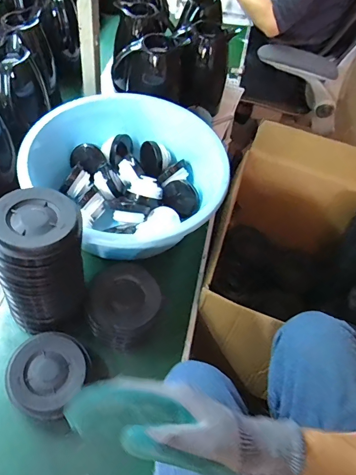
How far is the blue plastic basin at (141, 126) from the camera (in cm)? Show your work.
Opposite edges: (17, 177), (230, 177)
True span ≈ 41.9 cm
Span in the image = 230 − 17 = 213 px
Focal length ≈ 380 px
Depth = focal length × true span / span in the image = 380 × 41.9 / 213 = 74.8 cm
